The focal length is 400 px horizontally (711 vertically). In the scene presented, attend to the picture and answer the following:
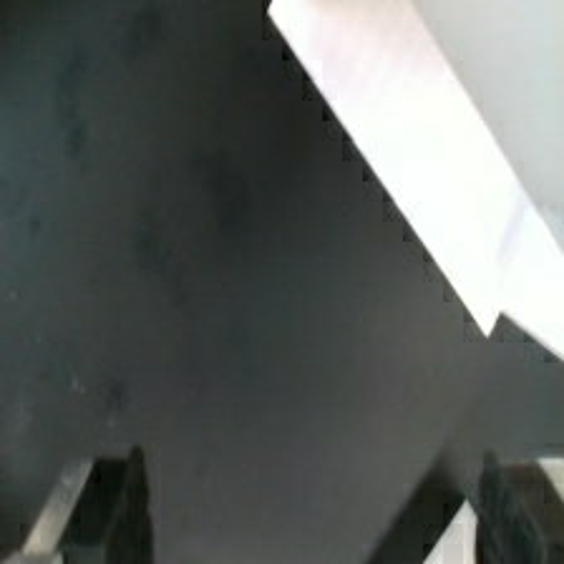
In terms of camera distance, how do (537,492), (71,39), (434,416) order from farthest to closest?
(434,416) > (71,39) > (537,492)

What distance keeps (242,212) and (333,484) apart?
0.075 metres

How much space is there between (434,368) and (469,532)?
4.3 centimetres

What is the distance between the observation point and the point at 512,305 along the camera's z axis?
167 millimetres

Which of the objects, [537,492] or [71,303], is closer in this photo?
[537,492]

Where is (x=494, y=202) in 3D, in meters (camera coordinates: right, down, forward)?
(0.084, -0.017, 0.161)

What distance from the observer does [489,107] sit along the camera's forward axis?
156 millimetres

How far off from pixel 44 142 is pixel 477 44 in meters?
0.161

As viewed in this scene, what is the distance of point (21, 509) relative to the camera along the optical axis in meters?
0.155

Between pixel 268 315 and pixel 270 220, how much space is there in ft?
0.070

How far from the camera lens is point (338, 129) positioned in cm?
15.1

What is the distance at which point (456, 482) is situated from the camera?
175 mm

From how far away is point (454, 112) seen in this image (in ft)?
0.508

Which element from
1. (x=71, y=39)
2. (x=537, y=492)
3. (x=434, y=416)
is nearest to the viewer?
(x=537, y=492)

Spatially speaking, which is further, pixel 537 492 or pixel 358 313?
pixel 358 313

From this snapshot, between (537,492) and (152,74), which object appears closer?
(537,492)

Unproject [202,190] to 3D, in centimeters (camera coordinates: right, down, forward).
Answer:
(-3.1, -1.8, 14.9)

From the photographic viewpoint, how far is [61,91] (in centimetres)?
14.0

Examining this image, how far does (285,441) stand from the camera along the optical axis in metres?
0.164

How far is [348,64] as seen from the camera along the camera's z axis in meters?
0.149

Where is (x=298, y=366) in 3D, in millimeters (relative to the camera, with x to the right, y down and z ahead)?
(5, 20, 161)

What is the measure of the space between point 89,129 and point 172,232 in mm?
35

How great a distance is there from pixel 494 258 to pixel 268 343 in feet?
0.311
